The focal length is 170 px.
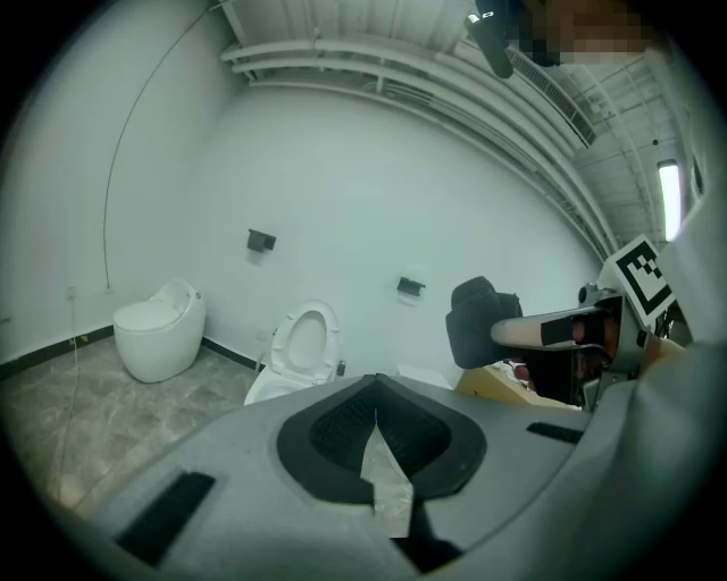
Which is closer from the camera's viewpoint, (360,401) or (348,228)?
(360,401)

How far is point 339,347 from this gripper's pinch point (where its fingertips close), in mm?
906

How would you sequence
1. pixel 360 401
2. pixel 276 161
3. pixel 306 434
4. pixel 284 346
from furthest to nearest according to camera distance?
pixel 276 161, pixel 284 346, pixel 360 401, pixel 306 434

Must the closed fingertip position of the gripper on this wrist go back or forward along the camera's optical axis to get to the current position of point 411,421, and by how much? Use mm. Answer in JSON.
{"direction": "back", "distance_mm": 40}

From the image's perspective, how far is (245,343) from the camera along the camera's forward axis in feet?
3.956

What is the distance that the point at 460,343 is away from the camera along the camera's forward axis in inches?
6.66

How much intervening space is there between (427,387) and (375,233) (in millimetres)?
1217

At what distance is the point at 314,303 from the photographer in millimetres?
934

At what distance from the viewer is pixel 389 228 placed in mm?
1214

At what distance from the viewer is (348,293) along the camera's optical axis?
1.240 metres

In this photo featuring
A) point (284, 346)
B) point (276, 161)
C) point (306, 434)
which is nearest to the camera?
point (306, 434)

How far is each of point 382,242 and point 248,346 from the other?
1.366 m

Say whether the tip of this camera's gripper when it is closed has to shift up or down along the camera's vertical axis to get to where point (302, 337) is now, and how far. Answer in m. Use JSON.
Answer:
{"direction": "down", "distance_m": 0.212}

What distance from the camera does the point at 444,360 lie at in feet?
4.506

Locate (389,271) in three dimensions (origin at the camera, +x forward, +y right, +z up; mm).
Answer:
(1250, 140, 141)

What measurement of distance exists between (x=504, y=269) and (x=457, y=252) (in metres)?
0.550

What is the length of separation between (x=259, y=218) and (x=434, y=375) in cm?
179.2

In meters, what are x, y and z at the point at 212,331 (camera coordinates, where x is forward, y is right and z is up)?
(1.168, -1.365, -0.358)

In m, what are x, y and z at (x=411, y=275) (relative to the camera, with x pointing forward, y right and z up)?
(1.268, 0.314, 0.118)

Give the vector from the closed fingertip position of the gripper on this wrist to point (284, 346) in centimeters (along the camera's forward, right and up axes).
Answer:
(77.7, -49.0, -26.3)

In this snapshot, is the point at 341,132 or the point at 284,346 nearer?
the point at 284,346

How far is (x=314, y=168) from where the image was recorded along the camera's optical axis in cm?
110.9

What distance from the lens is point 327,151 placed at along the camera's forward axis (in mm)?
1100

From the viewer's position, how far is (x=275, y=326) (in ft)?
3.984

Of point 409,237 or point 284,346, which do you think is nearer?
point 284,346

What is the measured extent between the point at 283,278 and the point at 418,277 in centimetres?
101.0

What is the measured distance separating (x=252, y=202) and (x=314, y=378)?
133.6cm
